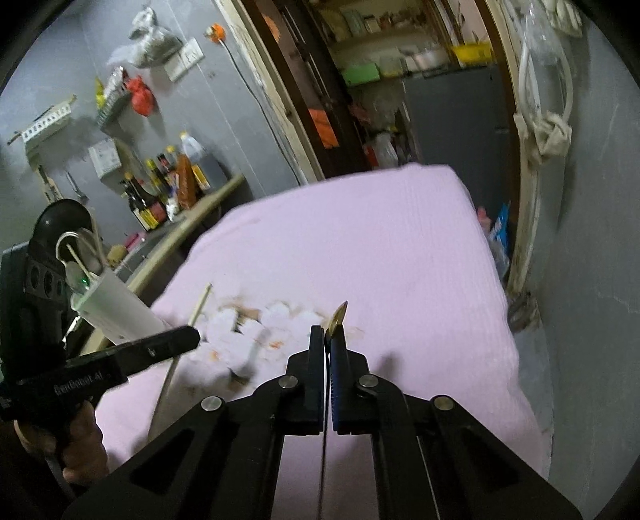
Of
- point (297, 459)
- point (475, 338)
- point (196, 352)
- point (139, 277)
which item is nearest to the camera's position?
point (297, 459)

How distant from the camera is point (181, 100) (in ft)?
1.983

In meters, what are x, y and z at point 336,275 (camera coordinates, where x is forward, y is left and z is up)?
(0.242, -0.015, -0.006)

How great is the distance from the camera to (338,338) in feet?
0.353

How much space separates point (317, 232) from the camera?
0.310m

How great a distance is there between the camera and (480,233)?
21.4 centimetres

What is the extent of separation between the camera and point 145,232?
0.847 m

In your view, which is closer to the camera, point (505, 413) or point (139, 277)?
point (505, 413)

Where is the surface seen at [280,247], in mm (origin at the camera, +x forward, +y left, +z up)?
(314, 53, 29)

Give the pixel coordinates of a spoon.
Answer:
(339, 314)

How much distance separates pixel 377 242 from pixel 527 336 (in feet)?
2.946

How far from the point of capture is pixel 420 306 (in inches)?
7.18

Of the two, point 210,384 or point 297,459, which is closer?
point 297,459

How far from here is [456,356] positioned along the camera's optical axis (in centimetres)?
14.1

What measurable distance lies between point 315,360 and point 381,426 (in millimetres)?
38

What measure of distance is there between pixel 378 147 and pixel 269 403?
1621 millimetres

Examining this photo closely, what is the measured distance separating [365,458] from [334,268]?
0.589ft

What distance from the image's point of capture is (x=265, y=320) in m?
0.230
